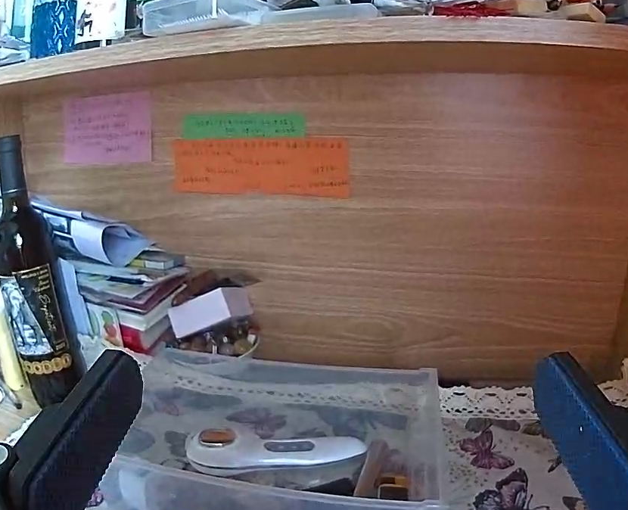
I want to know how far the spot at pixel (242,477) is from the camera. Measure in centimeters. 36 centimetres.
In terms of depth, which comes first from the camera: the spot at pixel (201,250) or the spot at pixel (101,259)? The spot at pixel (101,259).
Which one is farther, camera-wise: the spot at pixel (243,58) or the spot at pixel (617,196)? The spot at pixel (617,196).
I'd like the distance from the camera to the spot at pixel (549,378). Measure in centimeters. 10 centimetres.
